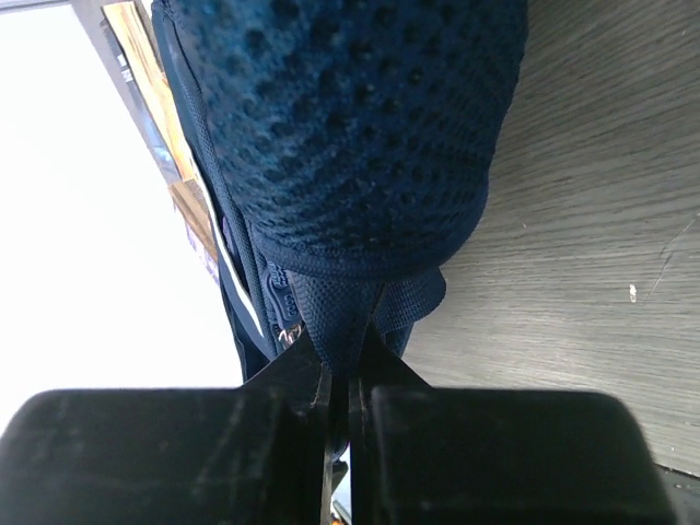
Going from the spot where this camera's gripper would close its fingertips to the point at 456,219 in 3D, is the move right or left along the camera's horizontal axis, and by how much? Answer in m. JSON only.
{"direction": "right", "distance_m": 0.023}

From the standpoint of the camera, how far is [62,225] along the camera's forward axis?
0.752m

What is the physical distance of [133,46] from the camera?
48.6 cm

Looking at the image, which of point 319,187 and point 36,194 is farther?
point 36,194

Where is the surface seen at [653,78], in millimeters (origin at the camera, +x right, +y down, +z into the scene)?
(100, -61, 140)

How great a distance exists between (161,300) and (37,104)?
1.321ft

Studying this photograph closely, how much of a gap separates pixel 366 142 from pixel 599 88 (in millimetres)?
133

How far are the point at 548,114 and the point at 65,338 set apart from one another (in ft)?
2.762

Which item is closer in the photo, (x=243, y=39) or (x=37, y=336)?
(x=243, y=39)

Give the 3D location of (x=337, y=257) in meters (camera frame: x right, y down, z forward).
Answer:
(-0.003, -0.001, 0.078)

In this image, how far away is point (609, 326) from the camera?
19.5cm

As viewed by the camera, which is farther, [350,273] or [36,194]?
[36,194]

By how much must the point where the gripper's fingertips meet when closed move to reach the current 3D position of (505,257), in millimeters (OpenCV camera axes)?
(84, -20, 77)

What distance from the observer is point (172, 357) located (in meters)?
0.831

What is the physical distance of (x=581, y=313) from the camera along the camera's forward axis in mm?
204

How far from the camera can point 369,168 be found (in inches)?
2.61

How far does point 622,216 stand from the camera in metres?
0.168

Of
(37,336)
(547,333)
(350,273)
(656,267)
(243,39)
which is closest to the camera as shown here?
(243,39)

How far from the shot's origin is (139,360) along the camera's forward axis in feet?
2.633

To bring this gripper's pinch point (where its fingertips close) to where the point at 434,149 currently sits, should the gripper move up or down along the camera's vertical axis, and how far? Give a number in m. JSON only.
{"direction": "up", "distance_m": 0.036}

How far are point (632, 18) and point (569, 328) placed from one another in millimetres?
138

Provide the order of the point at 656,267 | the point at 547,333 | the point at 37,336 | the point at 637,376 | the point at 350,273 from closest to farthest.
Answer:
the point at 350,273, the point at 656,267, the point at 637,376, the point at 547,333, the point at 37,336

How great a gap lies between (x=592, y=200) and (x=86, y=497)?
0.192m

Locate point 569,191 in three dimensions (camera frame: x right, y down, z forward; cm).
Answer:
(9.3, -3.0, 18.1)

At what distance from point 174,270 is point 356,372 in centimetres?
82.9

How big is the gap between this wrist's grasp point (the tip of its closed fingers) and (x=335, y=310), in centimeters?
6.5

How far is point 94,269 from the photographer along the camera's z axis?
0.773 meters
